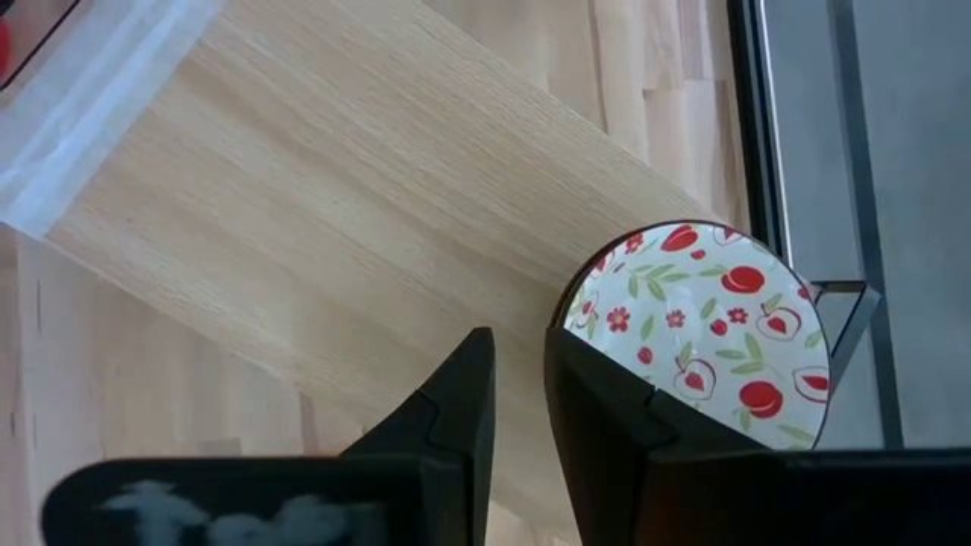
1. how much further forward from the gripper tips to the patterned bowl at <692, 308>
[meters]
0.113
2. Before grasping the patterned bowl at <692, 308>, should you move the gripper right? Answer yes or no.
Yes.
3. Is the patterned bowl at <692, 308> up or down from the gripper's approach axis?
down
